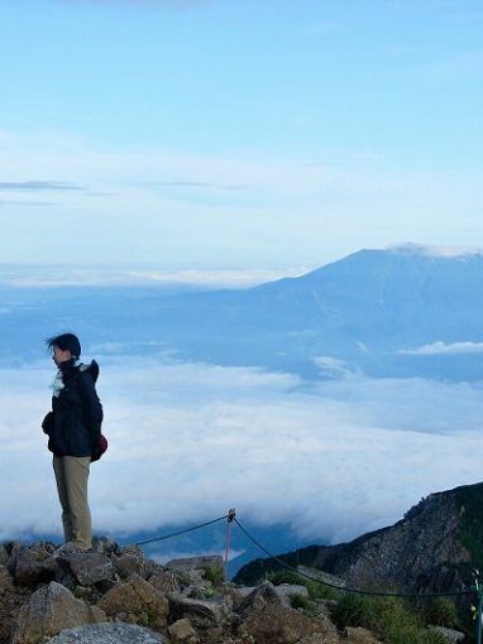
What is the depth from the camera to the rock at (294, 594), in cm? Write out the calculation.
Edge pixels: (275, 590), (308, 593)
True size across the line of sight ≈ 34.5 cm
Size in the image = √((308 - 275)² + (593 - 590)²) = 33 px
Focal length ≈ 970 px
Distance from the camera = focal length × true size / size in the image = 970 × 34.5 / 33 = 1014.1 cm
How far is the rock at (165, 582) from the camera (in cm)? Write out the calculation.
Edge pixels: (154, 572), (176, 592)
True size across the line of sight ≈ 27.2 cm
Size in the image = √((176 - 154)² + (592 - 572)²) = 30 px
Distance from the camera = focal length × true size / size in the image = 970 × 27.2 / 30 = 879.5 cm
